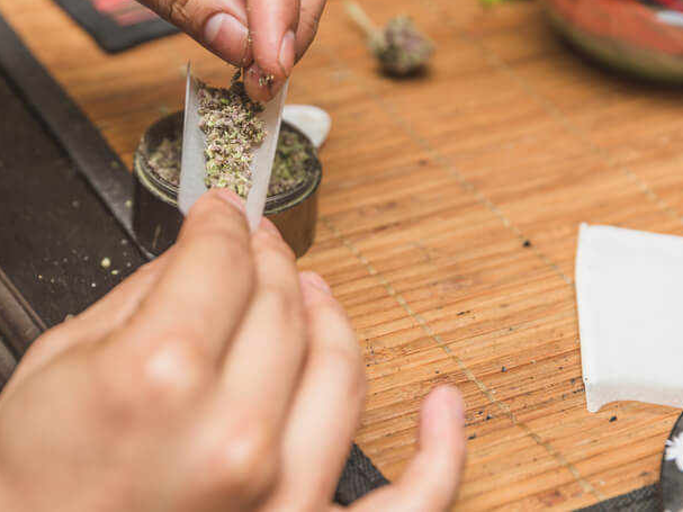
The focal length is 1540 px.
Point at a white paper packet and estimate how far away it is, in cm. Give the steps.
Pixel: (647, 316)
Opposite edges: (634, 231), (663, 404)
Size in pixels = sqrt((663 - 634)^2 + (404 - 231)^2) = 175 px
True size ≈ 4.7 cm
Depth = focal length * true size / size in pixels = 1540 * 4.7 / 175 = 41.4 cm
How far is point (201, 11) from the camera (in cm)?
37.9
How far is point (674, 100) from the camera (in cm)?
49.9
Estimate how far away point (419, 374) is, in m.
0.40
